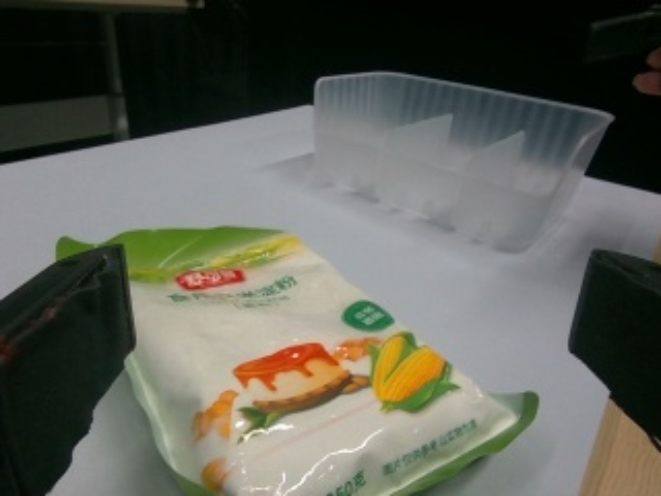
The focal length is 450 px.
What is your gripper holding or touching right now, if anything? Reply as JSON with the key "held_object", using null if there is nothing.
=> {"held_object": null}
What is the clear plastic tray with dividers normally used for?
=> Holding and separating items
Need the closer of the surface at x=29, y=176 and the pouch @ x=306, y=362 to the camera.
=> the pouch @ x=306, y=362
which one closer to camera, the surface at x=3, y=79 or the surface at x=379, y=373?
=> the surface at x=379, y=373
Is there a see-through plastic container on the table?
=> Yes, there is.
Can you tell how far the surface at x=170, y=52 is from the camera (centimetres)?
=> 221.3 cm
